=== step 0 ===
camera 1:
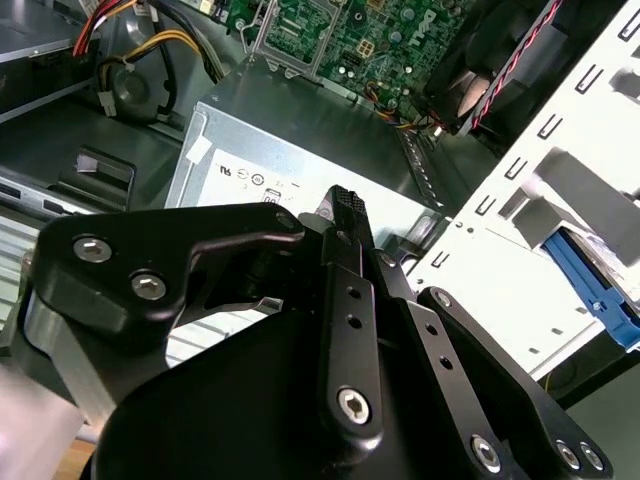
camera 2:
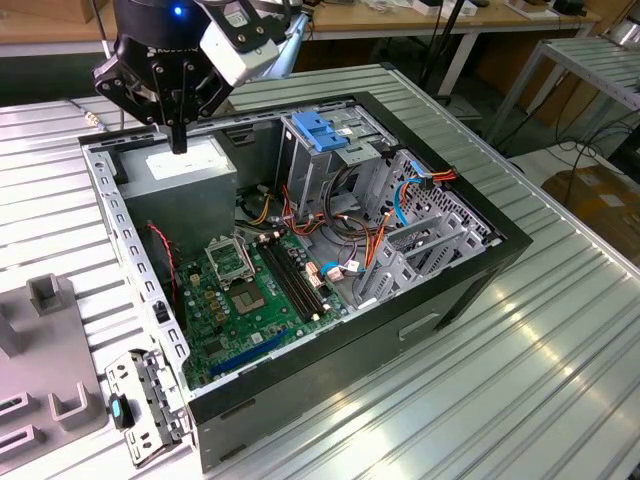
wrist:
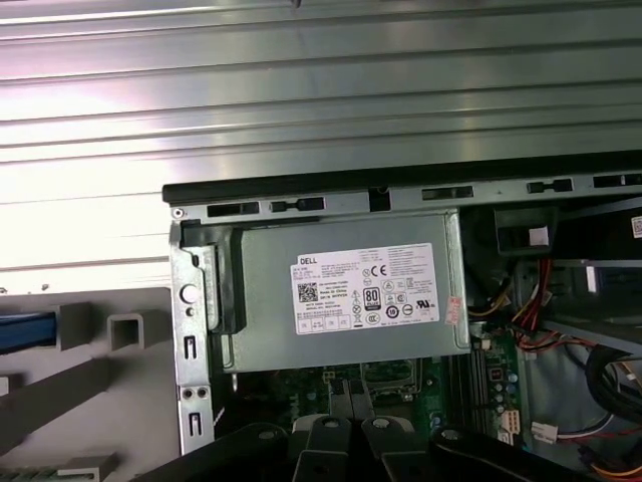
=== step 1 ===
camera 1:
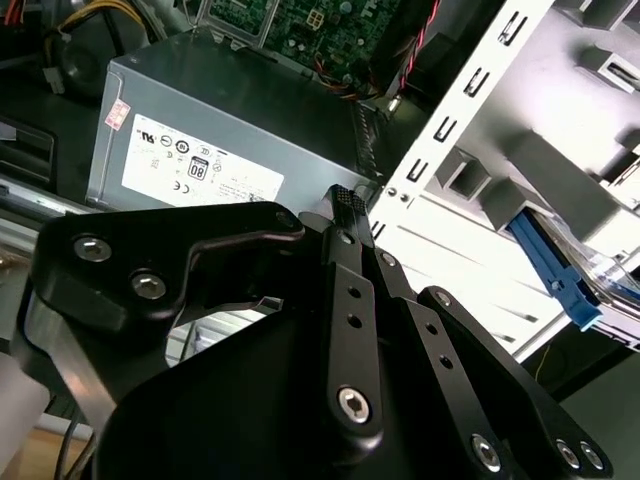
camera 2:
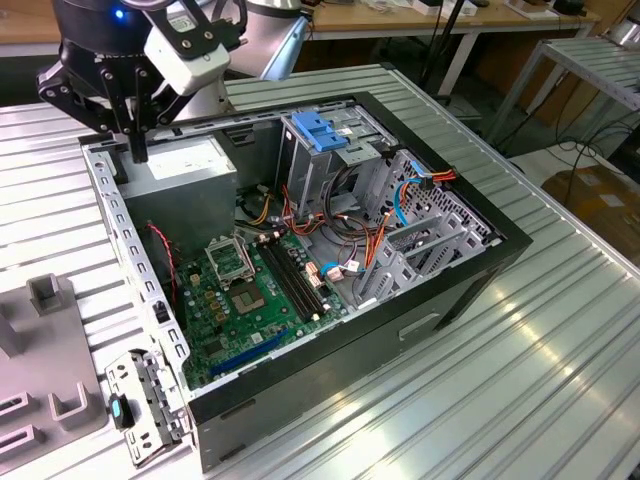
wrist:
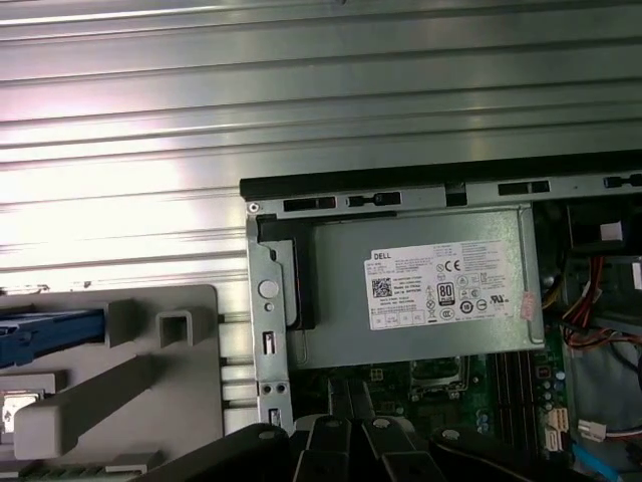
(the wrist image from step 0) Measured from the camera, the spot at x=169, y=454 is 35.8 cm away.
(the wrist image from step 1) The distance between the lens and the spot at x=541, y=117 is 37.9 cm.
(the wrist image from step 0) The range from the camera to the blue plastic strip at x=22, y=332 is 29.1 cm.
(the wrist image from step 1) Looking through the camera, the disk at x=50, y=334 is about 26.4 cm away.
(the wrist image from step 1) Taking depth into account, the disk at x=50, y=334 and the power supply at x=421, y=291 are 24.4 cm apart.
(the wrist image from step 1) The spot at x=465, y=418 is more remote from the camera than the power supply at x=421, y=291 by 13.4 cm.
